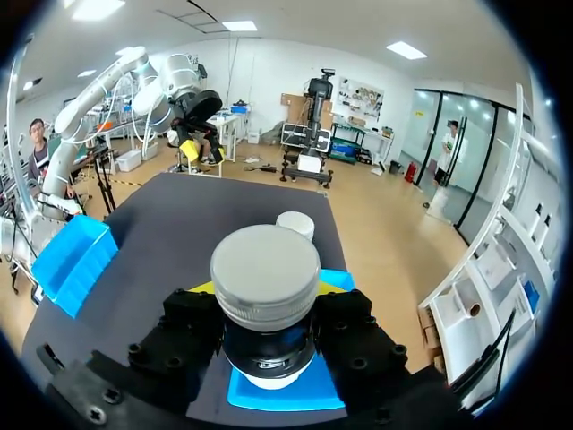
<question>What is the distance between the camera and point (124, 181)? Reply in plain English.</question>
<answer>Approximately 1.99 m.</answer>
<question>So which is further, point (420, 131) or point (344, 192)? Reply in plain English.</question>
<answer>Point (420, 131) is further.</answer>
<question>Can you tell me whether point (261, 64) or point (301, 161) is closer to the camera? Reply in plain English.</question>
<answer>Going with point (301, 161).</answer>
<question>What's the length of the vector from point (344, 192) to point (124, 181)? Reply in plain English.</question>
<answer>They're about 3.06 m apart.</answer>
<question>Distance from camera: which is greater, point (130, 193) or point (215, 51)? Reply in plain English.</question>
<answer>Point (215, 51) is the farther one.</answer>
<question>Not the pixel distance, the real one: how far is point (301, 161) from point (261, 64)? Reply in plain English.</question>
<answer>2.64 m or so.</answer>
